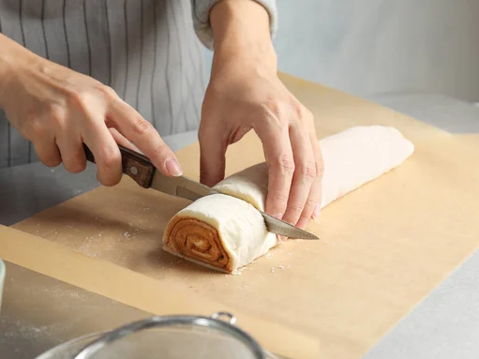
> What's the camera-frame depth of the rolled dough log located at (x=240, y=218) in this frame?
Roughly 93.5 cm
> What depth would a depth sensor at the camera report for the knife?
Roughly 98.2 cm
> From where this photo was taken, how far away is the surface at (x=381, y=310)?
Roughly 87.2 cm
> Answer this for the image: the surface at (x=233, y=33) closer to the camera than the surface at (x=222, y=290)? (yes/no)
No
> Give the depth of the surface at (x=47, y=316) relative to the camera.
Roughly 85.3 cm
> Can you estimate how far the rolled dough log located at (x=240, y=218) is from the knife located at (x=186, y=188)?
Roughly 7.0 cm
